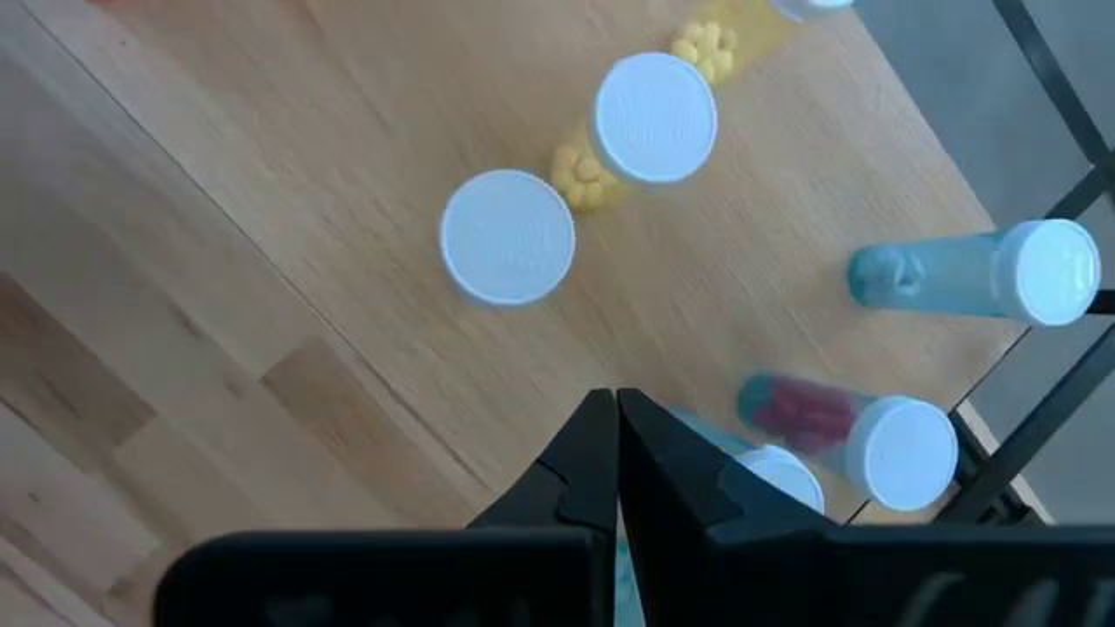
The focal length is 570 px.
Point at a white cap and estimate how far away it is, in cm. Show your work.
Pixel: (509, 235)
Endpoints: (507, 171), (507, 305)
Size in pixels = 305 - 171 = 134 px
True size ≈ 2.6 cm
Depth = focal length · true size / size in pixels = 570 · 2.6 / 134 = 11.1 cm
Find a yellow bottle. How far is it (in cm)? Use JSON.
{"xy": [737, 28], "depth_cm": 15.0}
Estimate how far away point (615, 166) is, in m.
0.113
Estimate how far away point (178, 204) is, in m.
0.277
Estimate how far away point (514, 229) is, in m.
0.108
